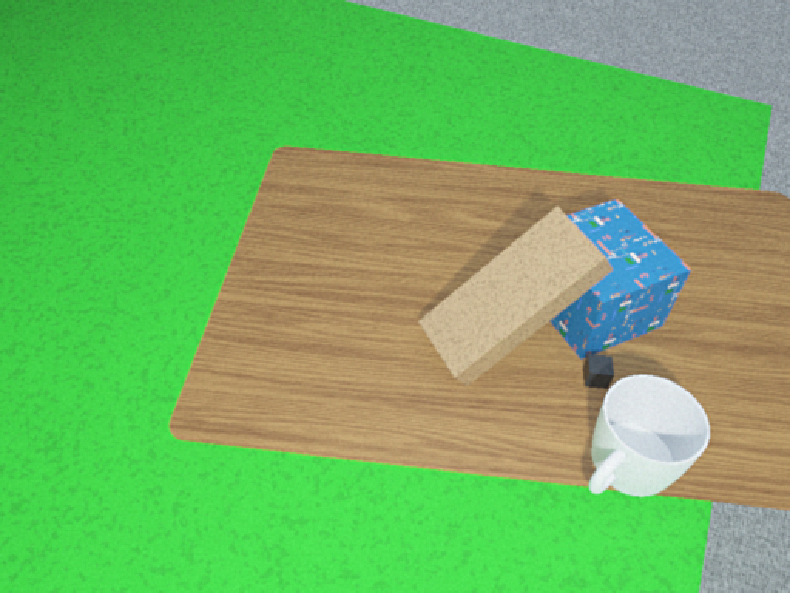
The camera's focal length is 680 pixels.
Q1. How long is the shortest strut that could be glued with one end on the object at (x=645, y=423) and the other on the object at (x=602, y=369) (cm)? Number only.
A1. 3.5

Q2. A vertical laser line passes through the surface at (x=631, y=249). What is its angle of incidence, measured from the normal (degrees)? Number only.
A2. 0

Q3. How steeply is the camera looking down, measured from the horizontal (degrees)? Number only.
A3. 48

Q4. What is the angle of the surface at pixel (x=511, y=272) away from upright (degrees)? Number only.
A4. 55

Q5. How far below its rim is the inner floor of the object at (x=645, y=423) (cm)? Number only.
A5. 6.2

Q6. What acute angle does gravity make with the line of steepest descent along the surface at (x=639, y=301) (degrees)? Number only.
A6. 0

